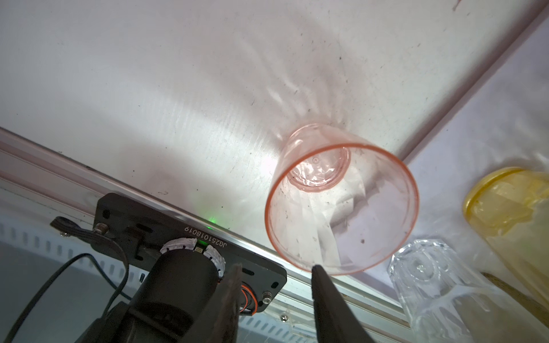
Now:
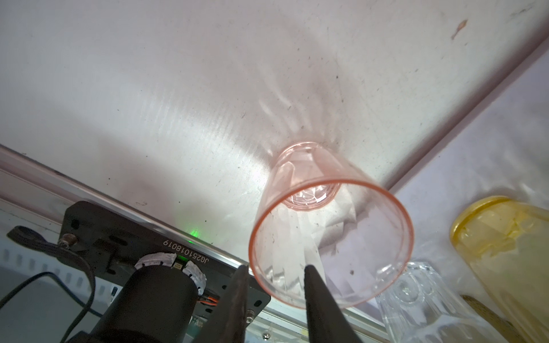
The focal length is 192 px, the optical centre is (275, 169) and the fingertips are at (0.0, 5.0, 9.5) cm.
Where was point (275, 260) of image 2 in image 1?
[289, 234]
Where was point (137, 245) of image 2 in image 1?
[161, 232]
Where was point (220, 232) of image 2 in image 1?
[236, 217]
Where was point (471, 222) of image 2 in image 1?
[485, 194]
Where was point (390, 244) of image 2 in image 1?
[397, 209]
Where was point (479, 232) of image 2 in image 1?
[493, 204]
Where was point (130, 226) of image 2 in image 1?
[154, 214]
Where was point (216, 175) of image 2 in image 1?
[230, 162]
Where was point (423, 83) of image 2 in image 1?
[426, 57]
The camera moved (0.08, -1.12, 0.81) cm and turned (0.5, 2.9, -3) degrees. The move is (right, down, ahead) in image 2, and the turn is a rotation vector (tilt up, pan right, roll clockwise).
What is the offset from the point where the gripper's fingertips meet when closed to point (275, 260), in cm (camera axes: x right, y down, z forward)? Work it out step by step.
In image 1: (289, 234)
Lens distortion: small
Without the rotation = (289, 234) rotated by (-0.5, -2.9, 3) degrees = (276, 236)
Disparity in y = 236 - 260 = -24 px
Pixels from centre = 236 - 169 = 67 px
Depth = (focal length × move down - pixels from centre × move ahead) / disparity = (192 × (-1.12) - 67 × 0.81) / (-24) = (-215.04 - 54.27) / (-24) = -269.31 / (-24) = 11.2 cm
Right of the camera ≈ 0.0 cm
Down from the camera ≈ 5.0 cm
Offset = (right, down, depth) - fingertips = (0.0, 5.0, 11.2) - (0.0, 5.0, 9.5) = (0.0, 0.0, 1.7) cm
Between the fingers? no
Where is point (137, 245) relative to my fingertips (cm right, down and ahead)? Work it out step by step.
In image 1: (161, 232)
Lens distortion: small, but non-square pixels can throw off triangulation
Estimated depth ≈ 16.9 cm
Right of the camera ≈ -12.1 cm
Down from the camera ≈ 6.3 cm
Offset = (right, down, depth) - fingertips = (-12.1, 6.3, 16.9) - (0.0, 5.0, 9.5) = (-12.1, 1.3, 7.4) cm
Between the fingers? no
